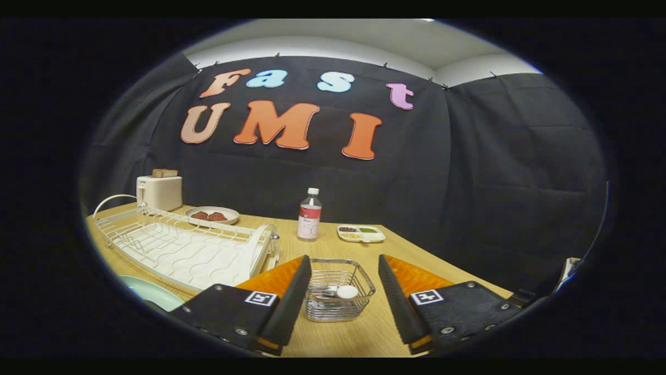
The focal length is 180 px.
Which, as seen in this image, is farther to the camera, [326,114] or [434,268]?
[326,114]

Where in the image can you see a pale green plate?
(149, 292)

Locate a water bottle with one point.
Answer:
(309, 215)

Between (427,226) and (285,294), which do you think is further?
(427,226)

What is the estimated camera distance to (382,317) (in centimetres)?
20.0

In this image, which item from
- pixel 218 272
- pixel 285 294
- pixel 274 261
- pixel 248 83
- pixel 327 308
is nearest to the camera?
pixel 285 294

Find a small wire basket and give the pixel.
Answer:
[339,289]

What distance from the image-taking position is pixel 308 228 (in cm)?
48.7

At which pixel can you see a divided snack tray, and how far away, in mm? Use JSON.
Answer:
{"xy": [360, 233], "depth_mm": 582}

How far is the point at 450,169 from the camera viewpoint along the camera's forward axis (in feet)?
2.687

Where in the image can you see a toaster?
(159,191)

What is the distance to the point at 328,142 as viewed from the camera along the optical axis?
0.732 meters

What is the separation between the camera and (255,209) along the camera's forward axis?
27.69 inches

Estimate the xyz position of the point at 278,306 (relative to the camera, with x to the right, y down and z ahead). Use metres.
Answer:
(-0.028, 0.067, 0.069)

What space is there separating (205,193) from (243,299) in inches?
31.37

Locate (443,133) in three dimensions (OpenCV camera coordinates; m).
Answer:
(0.592, -0.346, 0.812)

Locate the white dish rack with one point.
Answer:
(185,246)

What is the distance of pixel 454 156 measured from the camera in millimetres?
795

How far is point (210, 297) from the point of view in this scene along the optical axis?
59 millimetres

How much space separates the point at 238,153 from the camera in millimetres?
679

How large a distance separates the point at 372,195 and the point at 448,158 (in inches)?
19.75

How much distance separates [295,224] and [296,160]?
28.7cm

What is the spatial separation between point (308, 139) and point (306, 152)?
62 millimetres
